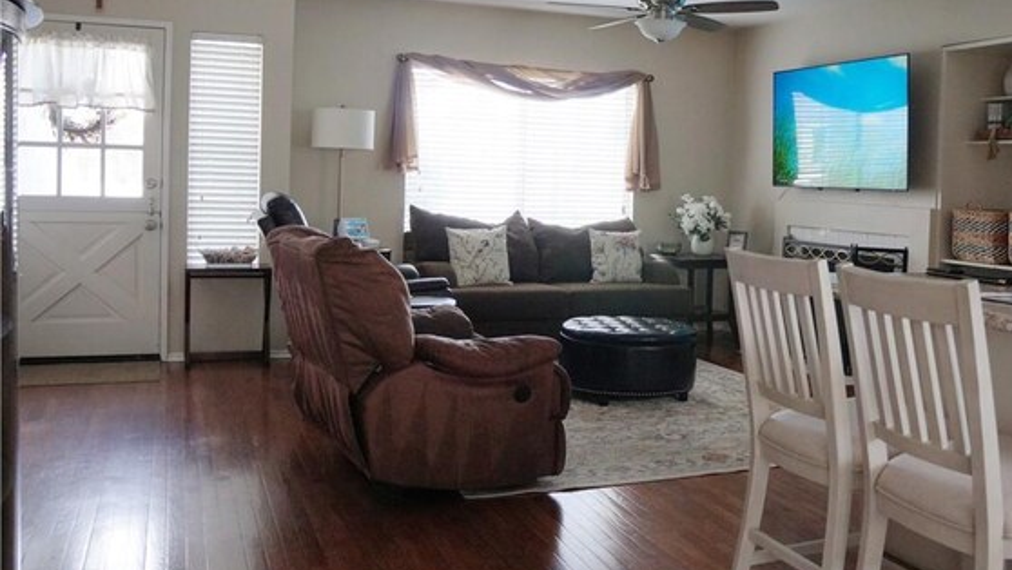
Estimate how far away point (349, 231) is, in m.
6.715
